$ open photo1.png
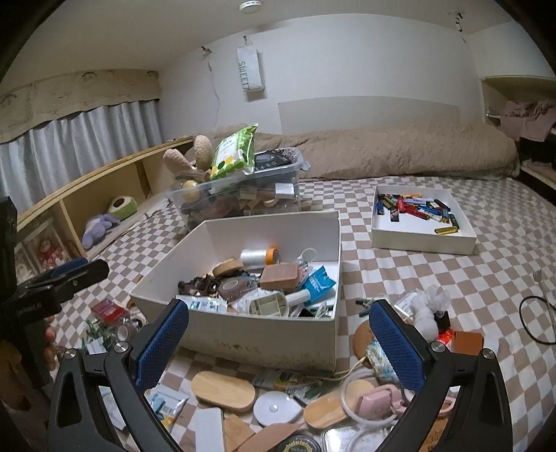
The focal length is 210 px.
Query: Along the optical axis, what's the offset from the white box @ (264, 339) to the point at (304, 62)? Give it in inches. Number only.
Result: 27.5
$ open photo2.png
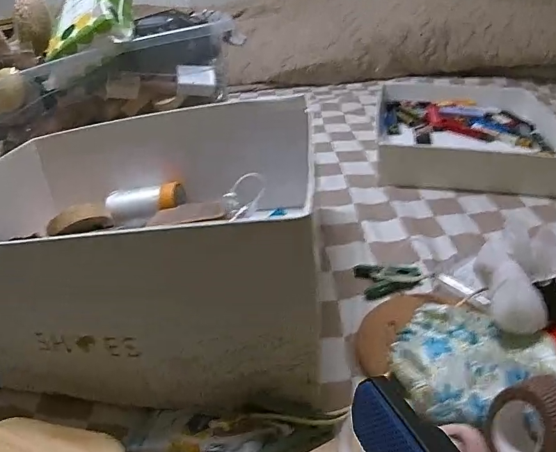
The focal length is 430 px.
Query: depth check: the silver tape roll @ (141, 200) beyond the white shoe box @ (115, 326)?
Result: yes
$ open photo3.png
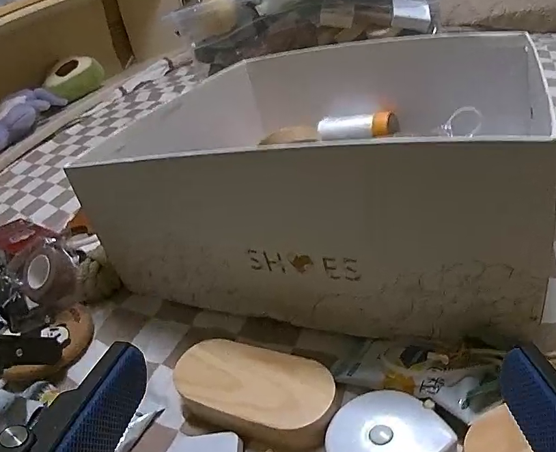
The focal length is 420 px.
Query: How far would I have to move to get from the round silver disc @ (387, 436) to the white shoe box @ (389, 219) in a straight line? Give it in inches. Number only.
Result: 3.9
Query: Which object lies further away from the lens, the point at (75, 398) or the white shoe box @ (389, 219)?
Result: white shoe box @ (389, 219)
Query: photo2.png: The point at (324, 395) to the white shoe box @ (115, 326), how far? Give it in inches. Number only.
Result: 4.9
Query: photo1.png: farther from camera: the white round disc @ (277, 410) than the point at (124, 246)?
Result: no
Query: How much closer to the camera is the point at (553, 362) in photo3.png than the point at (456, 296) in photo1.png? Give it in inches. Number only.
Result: 4.6
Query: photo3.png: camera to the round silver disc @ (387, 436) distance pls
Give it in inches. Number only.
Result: 6.6
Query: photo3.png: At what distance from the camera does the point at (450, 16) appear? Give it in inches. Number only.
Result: 32.3
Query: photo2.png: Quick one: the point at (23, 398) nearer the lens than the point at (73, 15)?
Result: yes
